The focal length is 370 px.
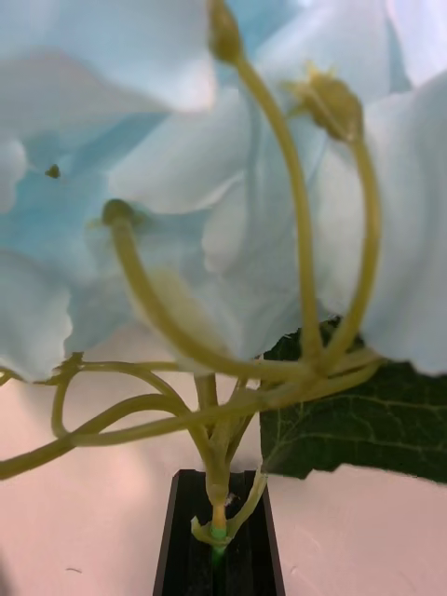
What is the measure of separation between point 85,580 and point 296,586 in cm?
6.6

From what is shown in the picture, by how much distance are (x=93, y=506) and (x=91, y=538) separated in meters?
0.01

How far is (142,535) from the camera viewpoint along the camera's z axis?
113 mm

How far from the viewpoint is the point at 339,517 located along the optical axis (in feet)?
0.36

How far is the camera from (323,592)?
0.358 ft

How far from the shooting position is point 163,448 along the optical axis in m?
0.11

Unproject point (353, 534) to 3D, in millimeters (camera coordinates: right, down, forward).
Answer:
(40, 71, 109)

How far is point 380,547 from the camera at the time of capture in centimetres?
10.9

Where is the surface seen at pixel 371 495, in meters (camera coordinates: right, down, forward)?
(0.045, 0.060, 0.109)

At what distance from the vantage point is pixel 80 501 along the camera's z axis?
114 mm

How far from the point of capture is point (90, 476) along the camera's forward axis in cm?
11.4

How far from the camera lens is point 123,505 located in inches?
4.46

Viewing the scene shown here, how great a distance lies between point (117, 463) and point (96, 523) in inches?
0.82

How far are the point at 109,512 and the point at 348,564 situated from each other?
0.07 m

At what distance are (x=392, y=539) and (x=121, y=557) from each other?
0.08 m

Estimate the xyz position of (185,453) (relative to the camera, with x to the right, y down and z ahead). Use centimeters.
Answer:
(-1.1, 4.8, 11.2)

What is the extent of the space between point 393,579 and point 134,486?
0.08m

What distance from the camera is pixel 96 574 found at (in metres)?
0.11
